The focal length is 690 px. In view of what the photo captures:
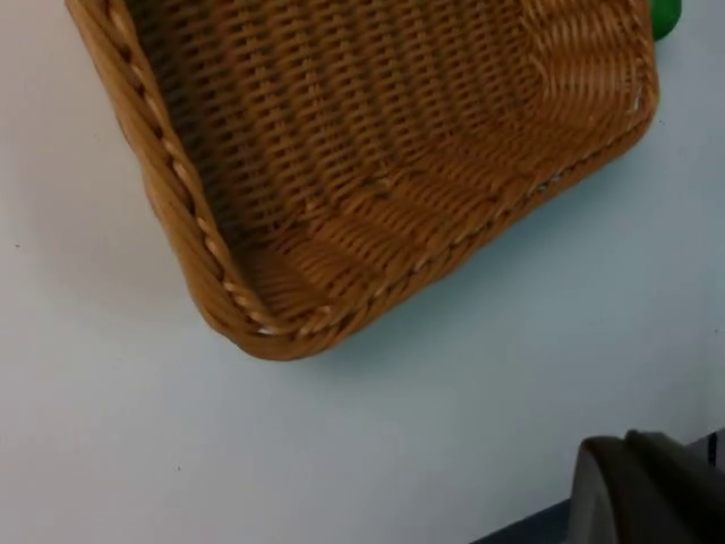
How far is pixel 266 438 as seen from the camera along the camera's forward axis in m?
0.315

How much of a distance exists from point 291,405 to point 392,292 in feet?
0.307

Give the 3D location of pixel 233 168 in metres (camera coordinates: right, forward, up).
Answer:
(-0.055, 0.289, 0.048)

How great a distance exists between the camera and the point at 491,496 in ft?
1.331

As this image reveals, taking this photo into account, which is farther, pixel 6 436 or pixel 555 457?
pixel 555 457

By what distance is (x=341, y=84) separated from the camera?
0.316 m

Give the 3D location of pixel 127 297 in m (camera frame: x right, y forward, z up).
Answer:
(-0.093, 0.272, -0.005)

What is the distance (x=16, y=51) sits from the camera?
24.1 centimetres

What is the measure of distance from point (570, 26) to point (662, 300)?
0.730 feet

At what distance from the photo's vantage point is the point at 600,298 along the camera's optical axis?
0.454 meters

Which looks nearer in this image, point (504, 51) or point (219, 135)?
point (219, 135)

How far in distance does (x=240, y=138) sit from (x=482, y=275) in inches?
6.55

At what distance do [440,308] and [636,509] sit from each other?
0.283 metres

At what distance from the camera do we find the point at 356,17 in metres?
0.317

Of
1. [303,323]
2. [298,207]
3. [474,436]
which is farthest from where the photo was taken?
[474,436]

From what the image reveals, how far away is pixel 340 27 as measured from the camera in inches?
12.33

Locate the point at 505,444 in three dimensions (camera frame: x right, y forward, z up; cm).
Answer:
(8.2, 41.2, -9.5)

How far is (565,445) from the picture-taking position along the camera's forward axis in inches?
17.58

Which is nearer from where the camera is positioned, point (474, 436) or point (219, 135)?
point (219, 135)

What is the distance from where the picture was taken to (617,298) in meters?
0.468

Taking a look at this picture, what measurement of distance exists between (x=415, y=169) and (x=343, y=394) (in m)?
0.115

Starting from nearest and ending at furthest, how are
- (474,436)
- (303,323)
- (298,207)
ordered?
(303,323) < (298,207) < (474,436)

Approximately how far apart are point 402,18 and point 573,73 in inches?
4.19
